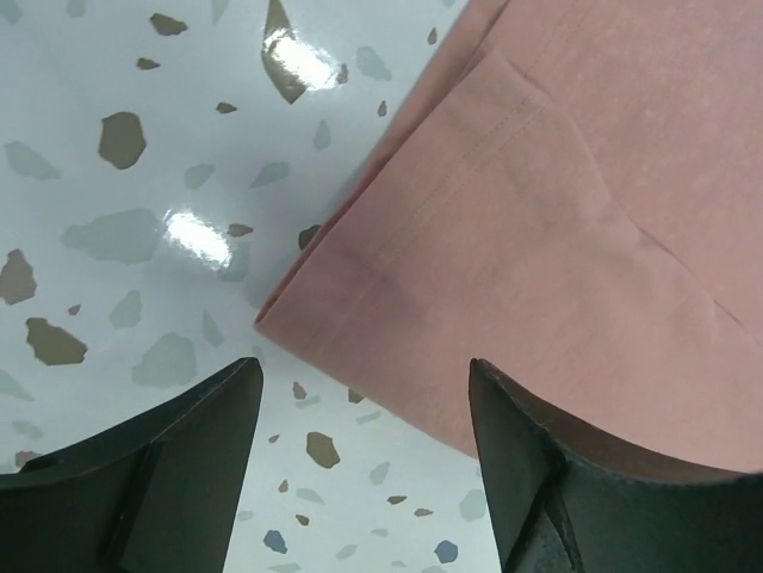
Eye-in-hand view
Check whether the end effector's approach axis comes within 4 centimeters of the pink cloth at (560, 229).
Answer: no
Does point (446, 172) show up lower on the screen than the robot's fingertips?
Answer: no
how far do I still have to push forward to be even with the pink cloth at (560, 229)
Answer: 2.4 inches
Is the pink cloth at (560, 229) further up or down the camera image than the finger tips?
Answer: up
